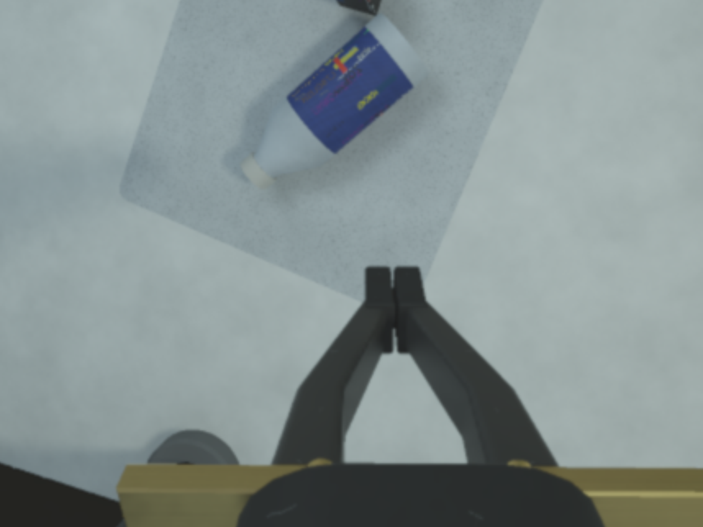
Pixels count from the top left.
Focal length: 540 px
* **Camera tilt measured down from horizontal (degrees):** 76
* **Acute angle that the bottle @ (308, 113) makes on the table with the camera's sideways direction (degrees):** 39
